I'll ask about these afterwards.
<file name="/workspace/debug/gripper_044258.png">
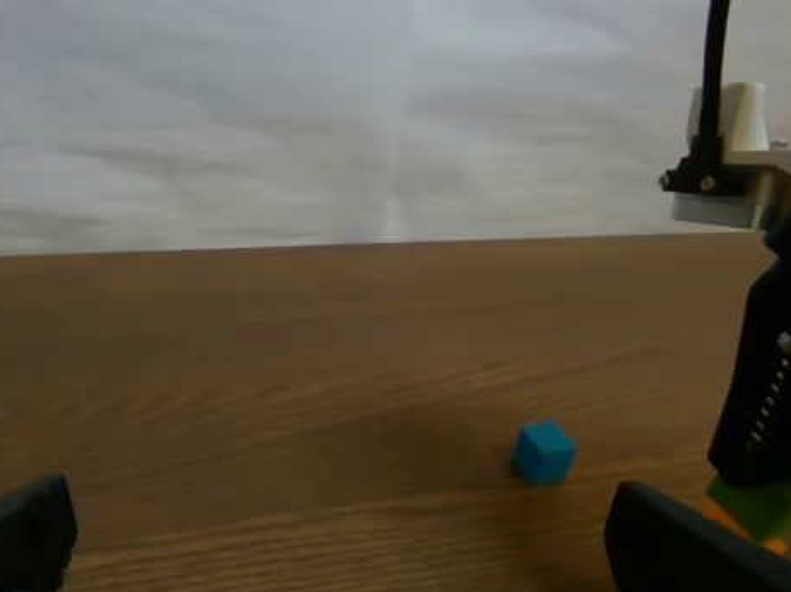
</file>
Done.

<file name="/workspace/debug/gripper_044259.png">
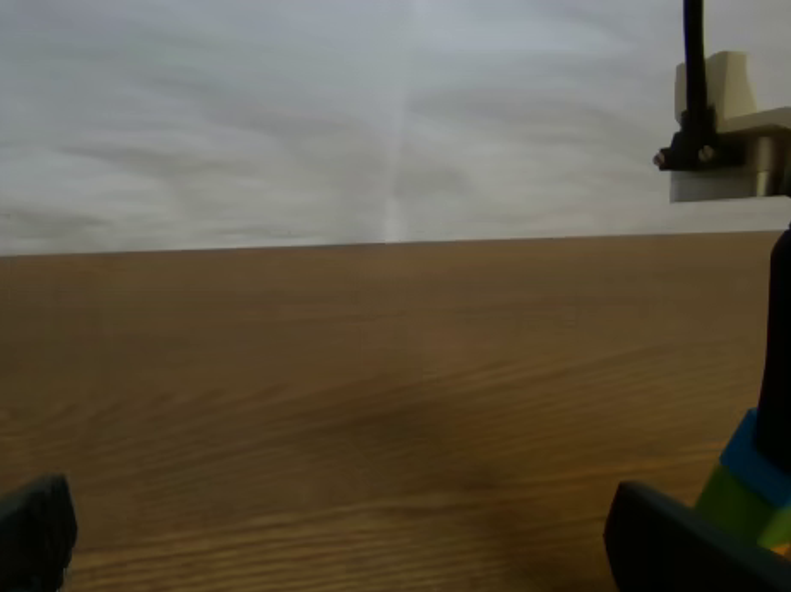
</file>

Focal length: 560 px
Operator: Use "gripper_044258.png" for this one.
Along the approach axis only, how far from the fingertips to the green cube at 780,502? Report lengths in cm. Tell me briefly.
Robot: Looks like 9.3cm.
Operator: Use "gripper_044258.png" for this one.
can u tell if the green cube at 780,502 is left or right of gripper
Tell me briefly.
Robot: From what I can see, right.
